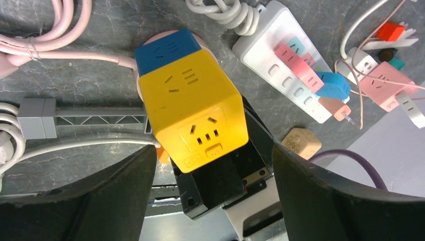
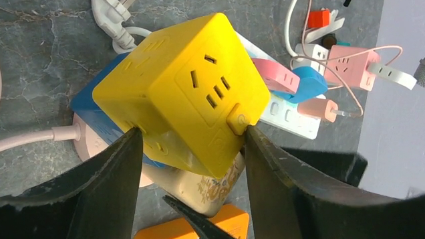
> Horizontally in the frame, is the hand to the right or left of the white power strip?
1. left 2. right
1
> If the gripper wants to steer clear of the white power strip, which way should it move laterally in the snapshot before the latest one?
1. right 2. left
2
